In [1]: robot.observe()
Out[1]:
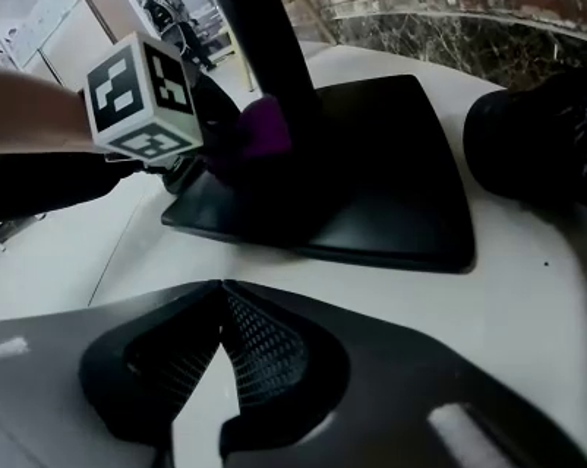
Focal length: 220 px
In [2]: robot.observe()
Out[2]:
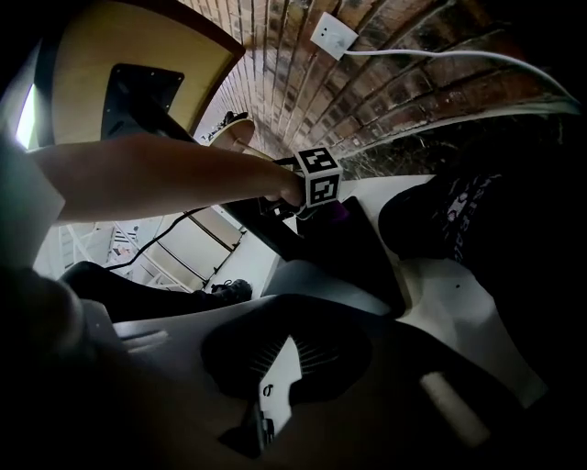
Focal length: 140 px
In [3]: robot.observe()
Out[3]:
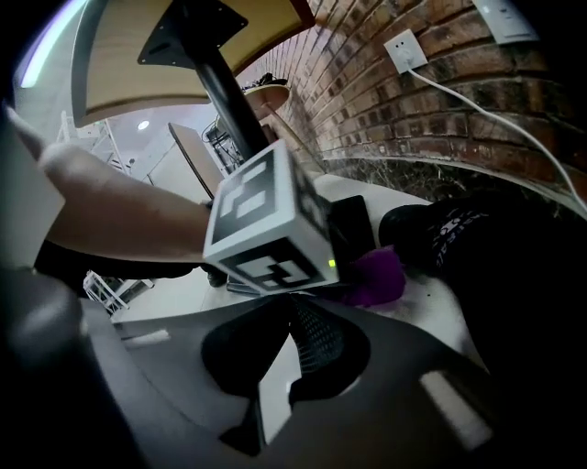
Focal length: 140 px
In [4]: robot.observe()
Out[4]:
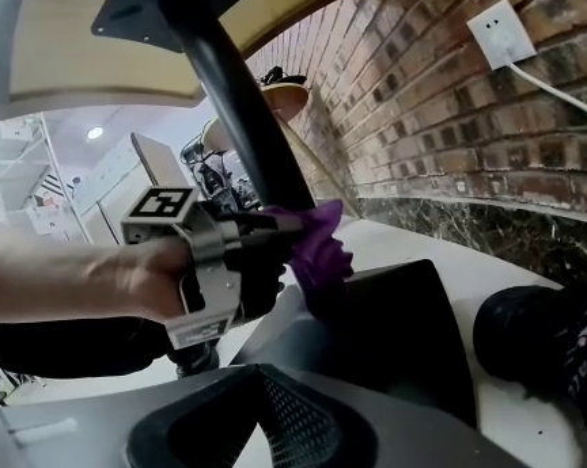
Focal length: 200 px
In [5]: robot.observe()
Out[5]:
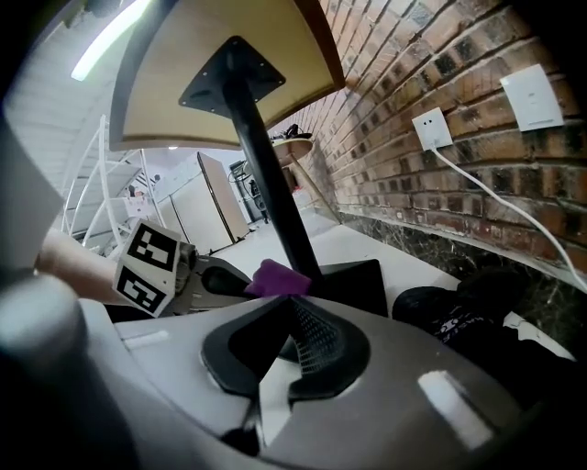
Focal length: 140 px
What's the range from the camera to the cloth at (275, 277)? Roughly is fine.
about 201 mm

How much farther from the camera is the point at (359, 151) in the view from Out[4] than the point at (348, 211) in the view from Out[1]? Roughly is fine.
637 mm

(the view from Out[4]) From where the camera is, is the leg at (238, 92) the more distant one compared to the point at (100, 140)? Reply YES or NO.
NO

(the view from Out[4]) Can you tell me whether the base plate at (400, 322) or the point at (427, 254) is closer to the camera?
the base plate at (400, 322)

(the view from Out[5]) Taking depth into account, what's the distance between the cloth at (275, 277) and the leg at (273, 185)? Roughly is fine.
about 210 mm

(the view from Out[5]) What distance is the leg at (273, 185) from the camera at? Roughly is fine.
about 312 mm

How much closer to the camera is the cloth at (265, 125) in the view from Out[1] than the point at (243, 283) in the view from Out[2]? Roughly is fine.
378 mm

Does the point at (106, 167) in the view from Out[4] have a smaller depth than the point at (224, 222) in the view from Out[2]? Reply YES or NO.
YES

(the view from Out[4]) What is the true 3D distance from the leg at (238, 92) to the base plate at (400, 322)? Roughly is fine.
about 413 mm

